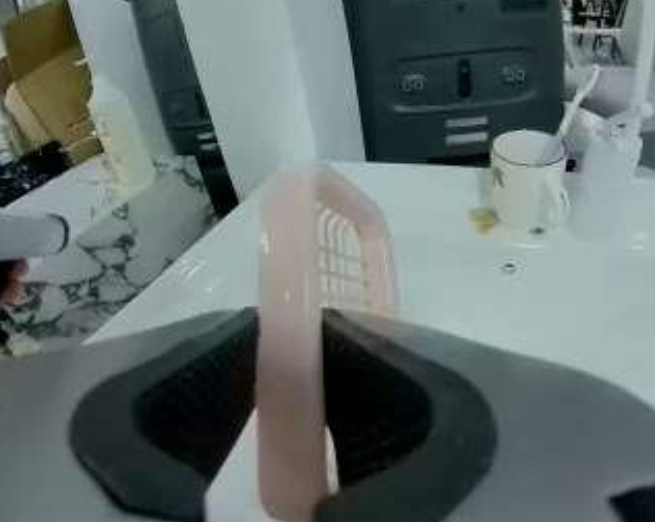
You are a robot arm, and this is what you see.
[request] How far into the scene is the point at (299,175), counting from the camera? Roughly is fine. Write numbers in words.
[reply] Eleven centimetres.
[request] In terms of depth, which comes first from the camera: the point at (401,104) or the pink tray located at (318,266)?
[reply] The pink tray located at (318,266).
[request] Estimate how far the white mug located at (531,183) lies from the pink tray located at (318,266) in the physical scene. Roughly is fine. Write numbers in words.
[reply] Twenty-eight centimetres.
[request] The point at (338,30) and the white mug located at (531,183): which one is nearer to the camera?
[reply] The white mug located at (531,183).
[request] Say whether the point at (326,67) sits closer to the lens than the point at (544,201) does. Yes or no?
[reply] No.
[request] Taking depth into account, what's the distance between the point at (326,67) and the point at (299,175)? Roughly is fine. Write numbers in words.
[reply] Forty-five centimetres.
